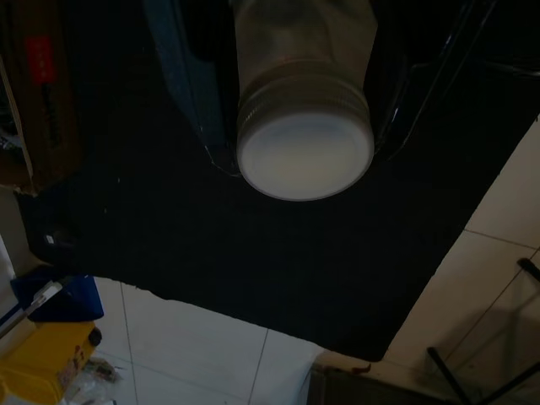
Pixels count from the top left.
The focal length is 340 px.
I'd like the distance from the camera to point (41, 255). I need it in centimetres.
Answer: I'd say 127.4 cm.
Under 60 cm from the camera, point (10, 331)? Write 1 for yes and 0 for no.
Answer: 0
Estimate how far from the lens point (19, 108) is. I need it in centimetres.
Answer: 71.5 cm or so.
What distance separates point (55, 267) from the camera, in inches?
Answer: 51.0 in.
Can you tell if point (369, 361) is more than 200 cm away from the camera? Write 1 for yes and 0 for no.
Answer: 0
